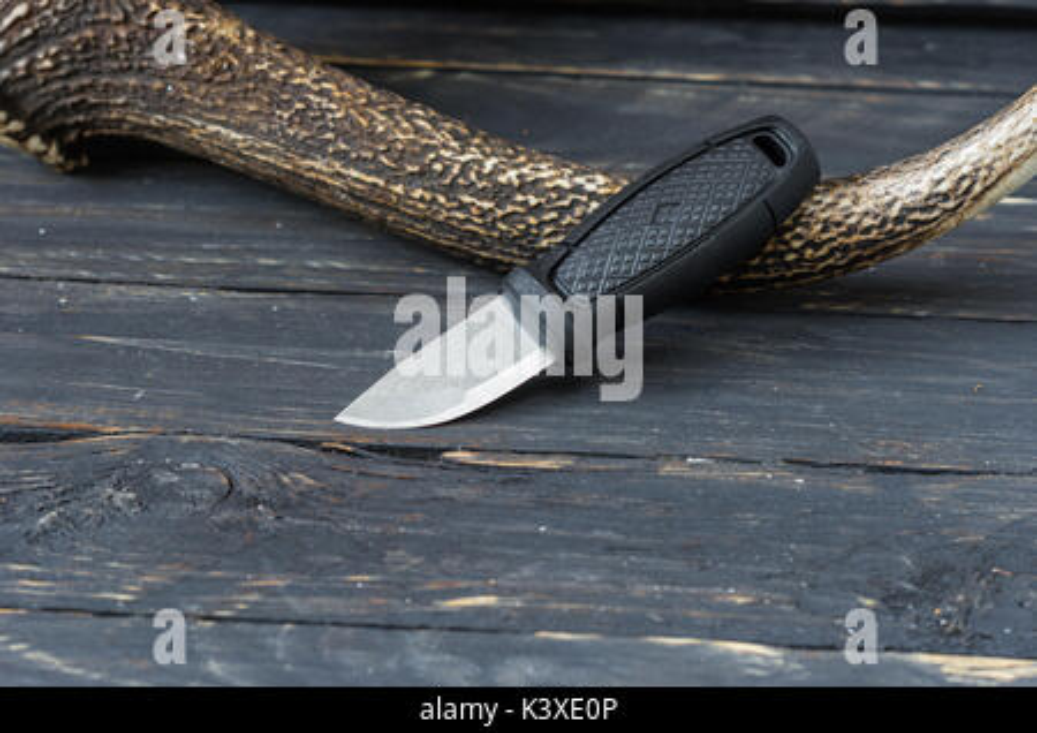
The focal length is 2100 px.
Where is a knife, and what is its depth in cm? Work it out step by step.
Position in the image: (609, 263)
Edges: (356, 425), (807, 144)
Size in the image = √((807 - 356)² + (425 - 144)²) = 531 px
Actual size ≈ 13.3 cm
Distance = focal length × actual size / size in the image = 2100 × 13.3 / 531 = 52.6 cm
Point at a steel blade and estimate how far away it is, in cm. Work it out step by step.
Position in the image: (443, 376)
Edges: (337, 420), (533, 335)
Size in the image = √((533 - 337)² + (420 - 335)²) = 214 px
Actual size ≈ 5.3 cm
Distance = focal length × actual size / size in the image = 2100 × 5.3 / 214 = 52.0 cm
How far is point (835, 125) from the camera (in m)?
0.64
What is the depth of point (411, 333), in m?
0.55
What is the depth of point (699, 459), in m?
0.51
